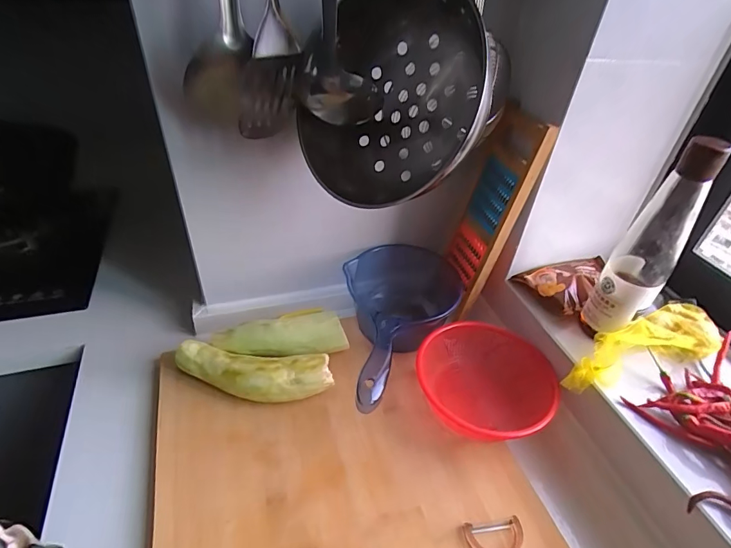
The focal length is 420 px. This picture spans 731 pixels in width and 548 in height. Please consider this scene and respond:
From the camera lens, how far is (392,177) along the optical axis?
476 mm

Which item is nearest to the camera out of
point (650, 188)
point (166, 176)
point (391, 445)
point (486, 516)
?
point (486, 516)

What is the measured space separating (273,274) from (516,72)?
1.622 feet

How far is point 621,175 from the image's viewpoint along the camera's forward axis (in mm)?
557

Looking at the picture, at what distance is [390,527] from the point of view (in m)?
0.436

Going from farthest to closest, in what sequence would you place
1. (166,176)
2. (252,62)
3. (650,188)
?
(166,176) → (650,188) → (252,62)

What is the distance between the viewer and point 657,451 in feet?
1.412

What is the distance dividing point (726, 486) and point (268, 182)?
633 millimetres

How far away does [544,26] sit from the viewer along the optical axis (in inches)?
21.43

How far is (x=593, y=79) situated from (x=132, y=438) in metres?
0.763

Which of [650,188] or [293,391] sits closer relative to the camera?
[293,391]

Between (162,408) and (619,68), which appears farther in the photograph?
(162,408)

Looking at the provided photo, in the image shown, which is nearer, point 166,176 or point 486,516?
point 486,516

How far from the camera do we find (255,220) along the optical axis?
25.85 inches

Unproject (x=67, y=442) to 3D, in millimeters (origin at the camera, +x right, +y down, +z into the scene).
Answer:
(-437, 248, 619)

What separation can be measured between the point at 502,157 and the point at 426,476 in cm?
42.7

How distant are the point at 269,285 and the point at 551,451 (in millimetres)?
527

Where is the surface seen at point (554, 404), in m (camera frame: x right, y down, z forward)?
(0.226, 0.156, 0.491)

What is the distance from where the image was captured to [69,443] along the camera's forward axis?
0.620 metres

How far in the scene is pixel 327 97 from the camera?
42.0 centimetres

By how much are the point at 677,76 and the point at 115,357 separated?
2.710 feet

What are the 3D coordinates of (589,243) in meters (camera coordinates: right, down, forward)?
(0.338, -0.046, 0.622)

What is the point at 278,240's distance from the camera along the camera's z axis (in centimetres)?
69.3
